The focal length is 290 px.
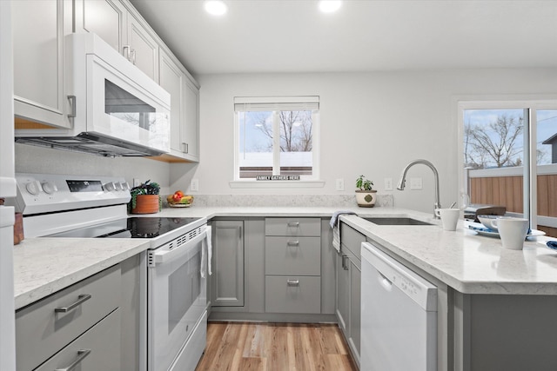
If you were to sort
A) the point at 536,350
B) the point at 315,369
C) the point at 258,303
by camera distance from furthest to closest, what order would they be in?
the point at 258,303 > the point at 315,369 > the point at 536,350

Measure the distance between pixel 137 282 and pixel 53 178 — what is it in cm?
71

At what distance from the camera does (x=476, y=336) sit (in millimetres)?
701

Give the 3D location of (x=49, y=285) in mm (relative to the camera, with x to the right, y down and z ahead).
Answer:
(-523, 228, 650)

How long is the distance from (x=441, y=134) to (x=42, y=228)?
318 centimetres

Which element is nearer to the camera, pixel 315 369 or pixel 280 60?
pixel 315 369

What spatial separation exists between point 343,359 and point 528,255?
1356mm

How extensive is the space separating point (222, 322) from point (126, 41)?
2101mm

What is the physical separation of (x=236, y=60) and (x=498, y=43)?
218cm

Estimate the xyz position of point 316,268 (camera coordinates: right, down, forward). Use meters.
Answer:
(0.30, 0.66, 2.26)

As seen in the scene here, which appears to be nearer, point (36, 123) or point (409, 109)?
point (36, 123)

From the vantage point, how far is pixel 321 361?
180 cm

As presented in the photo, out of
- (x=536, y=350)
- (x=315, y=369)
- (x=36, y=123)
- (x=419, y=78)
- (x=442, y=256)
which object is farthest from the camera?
(x=419, y=78)

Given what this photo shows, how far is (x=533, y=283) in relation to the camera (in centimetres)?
65

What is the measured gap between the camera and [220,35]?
7.06 feet

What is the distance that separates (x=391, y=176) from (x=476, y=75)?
1.31m

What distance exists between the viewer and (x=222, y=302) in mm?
2303

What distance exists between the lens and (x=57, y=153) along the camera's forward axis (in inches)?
59.2

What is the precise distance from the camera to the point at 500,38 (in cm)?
224

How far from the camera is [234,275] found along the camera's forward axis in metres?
2.31

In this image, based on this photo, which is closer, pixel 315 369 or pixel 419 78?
pixel 315 369

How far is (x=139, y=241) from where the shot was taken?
113 cm

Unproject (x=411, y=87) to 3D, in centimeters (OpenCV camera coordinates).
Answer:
(133, -98, 286)
